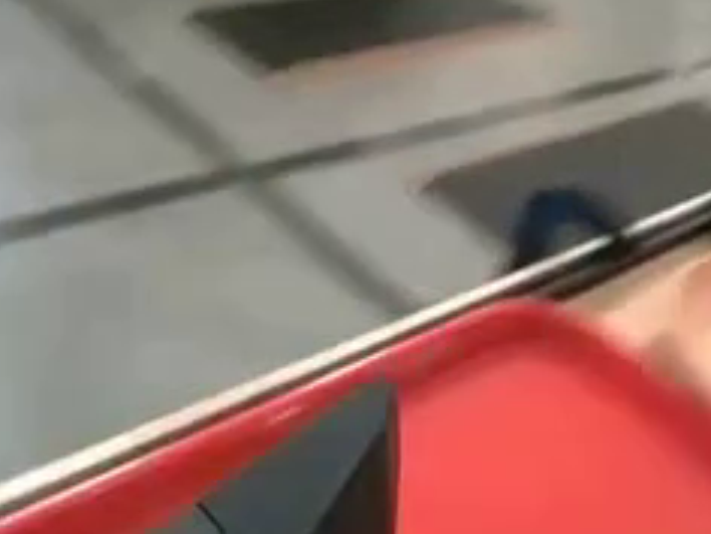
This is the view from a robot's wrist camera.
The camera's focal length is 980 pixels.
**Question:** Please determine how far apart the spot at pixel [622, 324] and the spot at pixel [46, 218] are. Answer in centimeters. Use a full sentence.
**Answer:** The actual distance between the spot at pixel [622, 324] and the spot at pixel [46, 218] is close to 163.4 cm.

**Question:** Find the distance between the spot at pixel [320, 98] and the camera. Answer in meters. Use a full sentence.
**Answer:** Relative to the camera, the spot at pixel [320, 98] sits at a depth of 2.786 m.

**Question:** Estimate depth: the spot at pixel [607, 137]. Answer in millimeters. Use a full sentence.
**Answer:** The spot at pixel [607, 137] lies at roughly 2958 mm from the camera.

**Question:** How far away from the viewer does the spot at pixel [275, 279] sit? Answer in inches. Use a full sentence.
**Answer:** The spot at pixel [275, 279] sits 81.8 in from the camera.

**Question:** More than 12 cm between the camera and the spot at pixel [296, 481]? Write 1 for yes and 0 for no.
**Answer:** 0

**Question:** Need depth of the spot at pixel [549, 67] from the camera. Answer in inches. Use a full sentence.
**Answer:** Measured from the camera, the spot at pixel [549, 67] is 130.8 in away.

